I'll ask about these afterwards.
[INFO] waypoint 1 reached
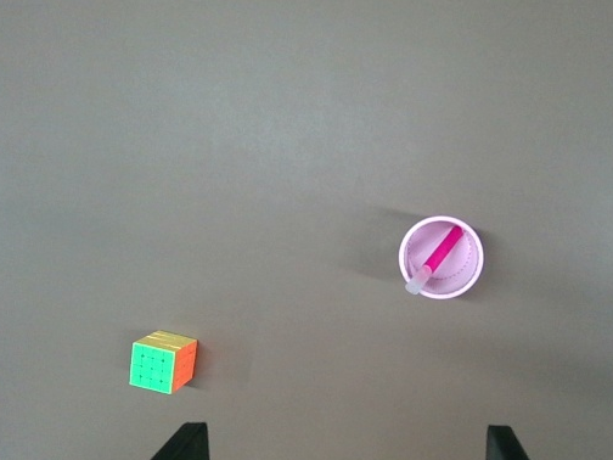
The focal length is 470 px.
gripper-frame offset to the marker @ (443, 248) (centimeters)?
right by 8.7, up by 6.0 and forward by 39.5
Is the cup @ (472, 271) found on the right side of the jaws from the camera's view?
Yes
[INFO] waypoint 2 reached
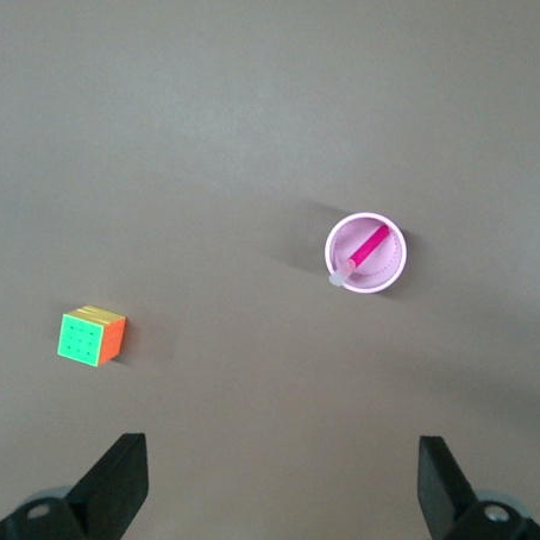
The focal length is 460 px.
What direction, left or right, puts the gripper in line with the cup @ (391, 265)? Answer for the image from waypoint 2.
right
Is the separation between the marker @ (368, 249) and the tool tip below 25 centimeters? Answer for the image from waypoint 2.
No
